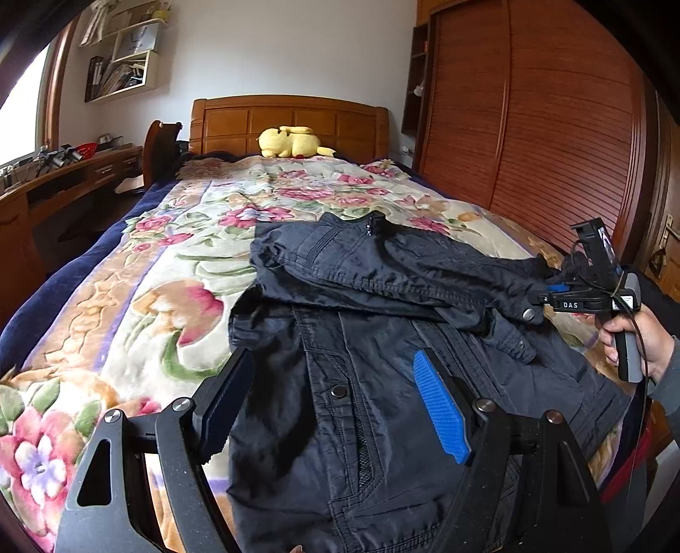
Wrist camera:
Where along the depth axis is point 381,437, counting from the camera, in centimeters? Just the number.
19
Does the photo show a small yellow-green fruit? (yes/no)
No
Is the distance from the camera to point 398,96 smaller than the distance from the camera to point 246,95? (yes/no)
No
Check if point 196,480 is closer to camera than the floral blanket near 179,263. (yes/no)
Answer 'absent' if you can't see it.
Yes
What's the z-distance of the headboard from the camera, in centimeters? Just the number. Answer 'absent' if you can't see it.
143
